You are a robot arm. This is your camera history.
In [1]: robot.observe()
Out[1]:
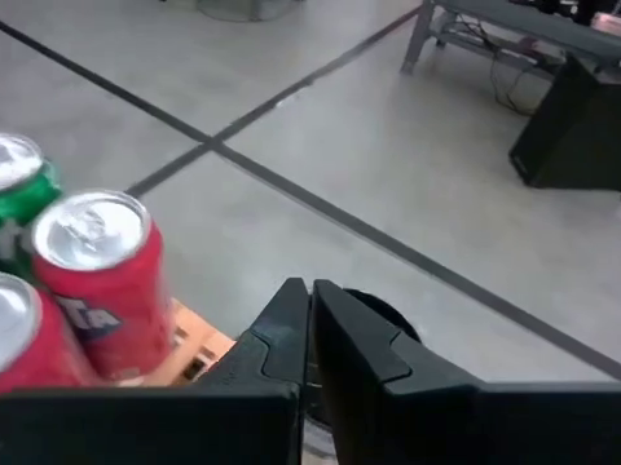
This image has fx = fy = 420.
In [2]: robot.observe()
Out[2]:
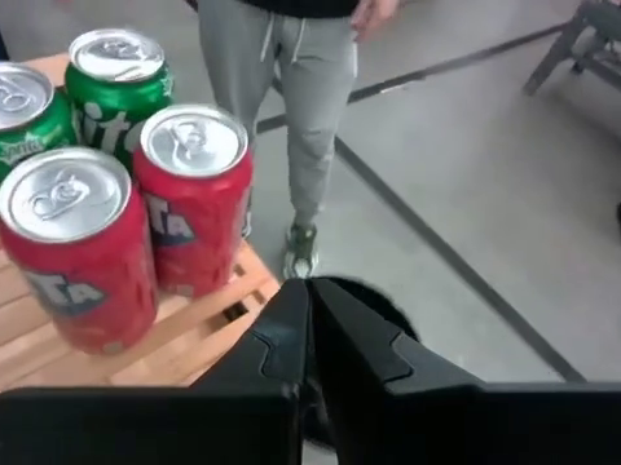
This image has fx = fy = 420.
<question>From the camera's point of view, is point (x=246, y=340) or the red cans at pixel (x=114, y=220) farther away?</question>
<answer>red cans at pixel (x=114, y=220)</answer>
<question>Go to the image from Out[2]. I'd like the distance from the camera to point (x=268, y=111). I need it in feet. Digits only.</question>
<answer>7</answer>
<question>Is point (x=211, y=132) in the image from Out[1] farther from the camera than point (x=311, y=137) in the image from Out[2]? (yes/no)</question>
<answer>Yes</answer>
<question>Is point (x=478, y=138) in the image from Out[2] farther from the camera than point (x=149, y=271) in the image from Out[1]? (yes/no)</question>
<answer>Yes</answer>
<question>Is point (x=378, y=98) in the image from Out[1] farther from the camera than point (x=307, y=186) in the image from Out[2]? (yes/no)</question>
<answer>Yes</answer>
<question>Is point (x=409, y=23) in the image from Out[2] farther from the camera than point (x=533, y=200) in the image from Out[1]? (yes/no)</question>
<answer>Yes</answer>
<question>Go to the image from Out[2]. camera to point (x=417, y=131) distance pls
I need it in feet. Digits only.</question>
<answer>7</answer>
